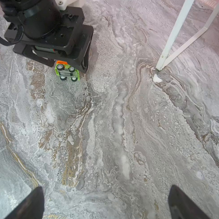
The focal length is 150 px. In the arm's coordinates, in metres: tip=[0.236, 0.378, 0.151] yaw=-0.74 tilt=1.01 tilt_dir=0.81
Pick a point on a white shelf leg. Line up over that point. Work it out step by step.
White shelf leg: pixel (175, 31)
Spot straight below the gripper: (101, 202)
Offset right in the image: about 0.116 m
Offset up in the image: about 0.226 m
Image right, in the arm's axes = (cos(yaw), sin(yaw)) = (cos(-0.74), sin(-0.74)) = (0.738, -0.674)
Image up, in the arm's axes = (-sin(yaw), cos(yaw)) = (0.674, 0.738)
Move = offset right * image right + offset up * image up = 0.116 * (0.738, -0.674) + 0.226 * (0.674, 0.738) = (0.238, 0.089) m
Target = tip + move = (0.236, 0.378) + (0.238, 0.089) = (0.474, 0.467) m
Distance to move = sqrt(0.238^2 + 0.089^2) = 0.254 m
Lined up before the move (within 0.02 m)? 0.254 >= 0.02, so no
